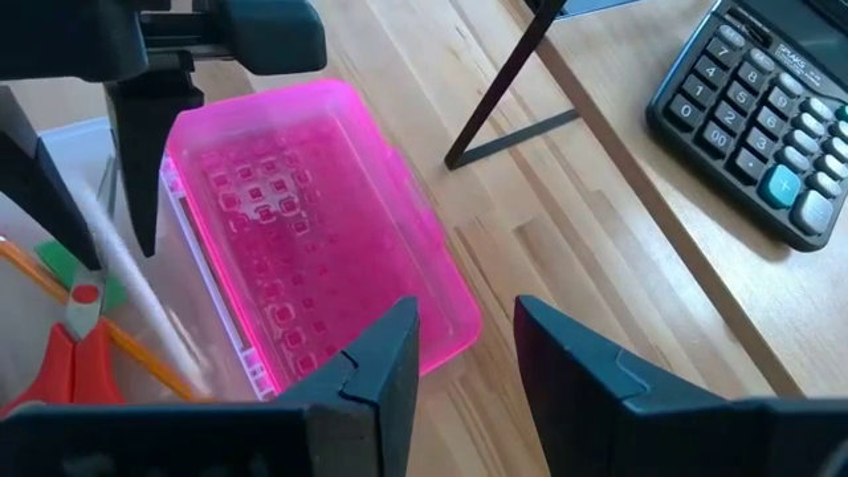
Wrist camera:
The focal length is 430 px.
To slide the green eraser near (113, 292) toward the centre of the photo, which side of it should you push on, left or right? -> left
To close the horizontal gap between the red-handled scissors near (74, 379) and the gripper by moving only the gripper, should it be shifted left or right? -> left
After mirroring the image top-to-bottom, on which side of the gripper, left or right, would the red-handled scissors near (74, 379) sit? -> left
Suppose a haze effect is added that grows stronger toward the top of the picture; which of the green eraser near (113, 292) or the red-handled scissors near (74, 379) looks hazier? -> the green eraser
